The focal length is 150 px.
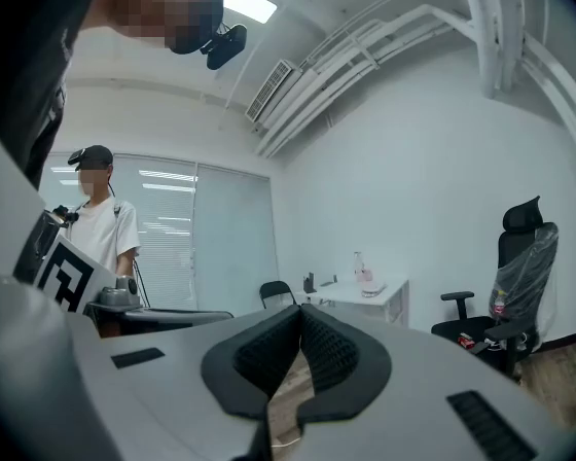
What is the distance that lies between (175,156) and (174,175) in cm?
24.7

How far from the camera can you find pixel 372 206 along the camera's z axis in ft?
4.410

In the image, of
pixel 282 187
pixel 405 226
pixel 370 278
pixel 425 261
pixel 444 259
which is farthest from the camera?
pixel 282 187

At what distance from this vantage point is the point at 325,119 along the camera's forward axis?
183.3 cm

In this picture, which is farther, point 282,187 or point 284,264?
point 282,187

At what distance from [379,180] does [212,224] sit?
189.1cm

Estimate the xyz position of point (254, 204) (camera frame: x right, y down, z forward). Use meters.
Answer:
(-0.477, -0.371, 2.179)

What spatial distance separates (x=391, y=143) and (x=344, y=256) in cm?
124.9

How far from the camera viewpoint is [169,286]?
1.405 m

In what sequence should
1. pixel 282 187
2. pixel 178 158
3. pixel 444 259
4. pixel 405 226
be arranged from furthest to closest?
pixel 282 187 → pixel 178 158 → pixel 405 226 → pixel 444 259

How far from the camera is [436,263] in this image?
87.5 centimetres

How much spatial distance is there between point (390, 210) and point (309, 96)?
151.4 cm

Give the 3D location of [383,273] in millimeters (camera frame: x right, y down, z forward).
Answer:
(865, 397, 1245)

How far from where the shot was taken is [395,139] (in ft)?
3.678

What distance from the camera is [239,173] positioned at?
2.135 meters

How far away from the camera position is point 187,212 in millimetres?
1664

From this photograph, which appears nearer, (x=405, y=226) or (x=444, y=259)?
(x=444, y=259)

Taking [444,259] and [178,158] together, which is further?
[178,158]

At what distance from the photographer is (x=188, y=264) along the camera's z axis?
156.7 centimetres

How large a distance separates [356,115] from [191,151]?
2.110 m

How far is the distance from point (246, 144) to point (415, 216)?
246.3cm

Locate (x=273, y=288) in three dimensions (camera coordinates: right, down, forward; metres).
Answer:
(-0.201, 0.759, 1.968)

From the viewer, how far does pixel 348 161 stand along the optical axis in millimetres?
1563
